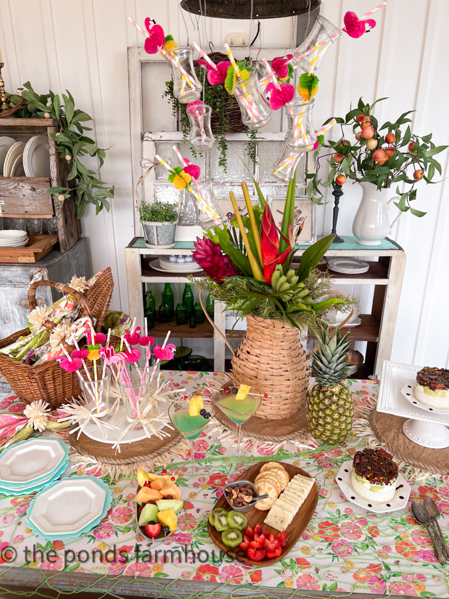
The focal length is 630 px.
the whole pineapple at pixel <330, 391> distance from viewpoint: 74.9 in.
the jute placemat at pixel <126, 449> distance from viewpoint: 75.5 in.
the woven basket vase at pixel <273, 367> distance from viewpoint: 78.3 in.
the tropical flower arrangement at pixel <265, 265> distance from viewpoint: 75.1 in.
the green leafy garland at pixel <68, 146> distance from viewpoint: 125.9 in.
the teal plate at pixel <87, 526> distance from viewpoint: 65.1 in.
